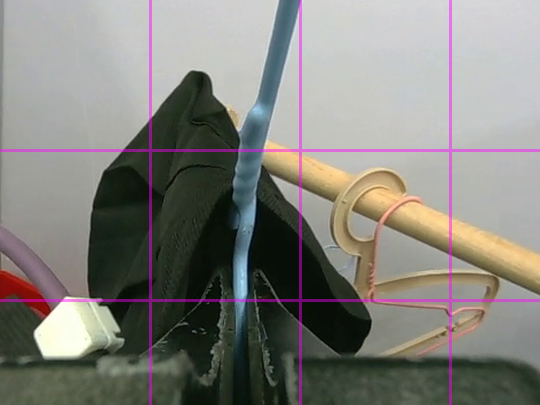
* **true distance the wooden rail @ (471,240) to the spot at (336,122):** 31.5 centimeters.
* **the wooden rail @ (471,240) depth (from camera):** 33.9 centimeters.
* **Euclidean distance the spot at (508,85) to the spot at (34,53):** 69.3 centimeters.
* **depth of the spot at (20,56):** 72.4 centimeters.
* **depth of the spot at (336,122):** 61.7 centimeters.
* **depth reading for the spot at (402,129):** 59.7 centimeters.
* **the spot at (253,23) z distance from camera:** 60.5 centimeters.
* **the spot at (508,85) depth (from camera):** 54.4 centimeters.
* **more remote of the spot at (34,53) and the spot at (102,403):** The spot at (34,53).
